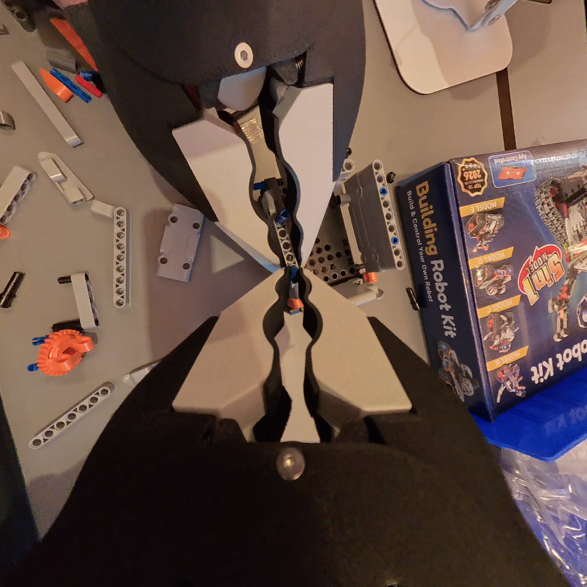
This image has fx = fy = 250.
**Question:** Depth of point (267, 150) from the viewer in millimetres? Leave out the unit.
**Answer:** 212

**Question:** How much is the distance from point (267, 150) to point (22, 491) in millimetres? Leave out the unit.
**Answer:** 306

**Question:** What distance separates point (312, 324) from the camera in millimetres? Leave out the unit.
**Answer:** 102

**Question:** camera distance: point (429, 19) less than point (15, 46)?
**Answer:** No

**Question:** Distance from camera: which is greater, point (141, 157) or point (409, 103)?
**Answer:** point (409, 103)

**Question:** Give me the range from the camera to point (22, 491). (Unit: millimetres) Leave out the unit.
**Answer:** 166

